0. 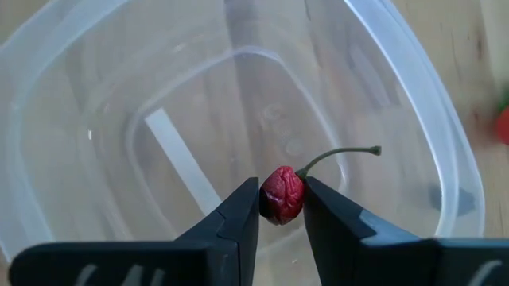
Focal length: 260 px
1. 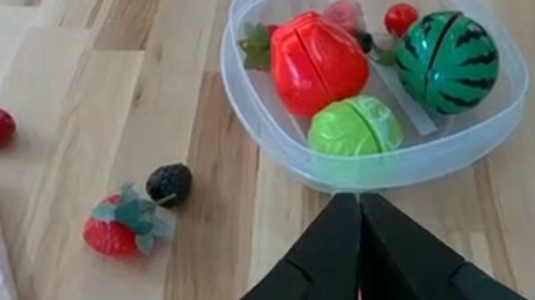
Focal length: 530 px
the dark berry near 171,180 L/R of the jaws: left
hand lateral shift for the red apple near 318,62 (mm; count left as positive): 11
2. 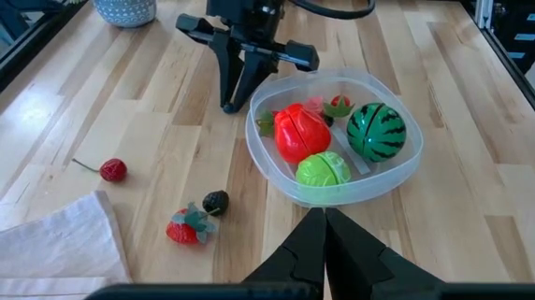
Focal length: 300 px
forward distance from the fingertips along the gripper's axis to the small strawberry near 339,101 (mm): 263
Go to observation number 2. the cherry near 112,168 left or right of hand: left
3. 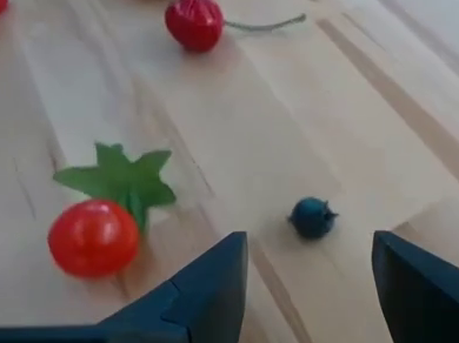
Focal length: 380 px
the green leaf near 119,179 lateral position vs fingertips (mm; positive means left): 69
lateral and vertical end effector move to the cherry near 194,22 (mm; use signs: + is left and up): (49, 63)
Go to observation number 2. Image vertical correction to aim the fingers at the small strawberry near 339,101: up
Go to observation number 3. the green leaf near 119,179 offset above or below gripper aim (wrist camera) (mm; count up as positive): 8
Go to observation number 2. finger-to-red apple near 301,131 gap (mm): 205
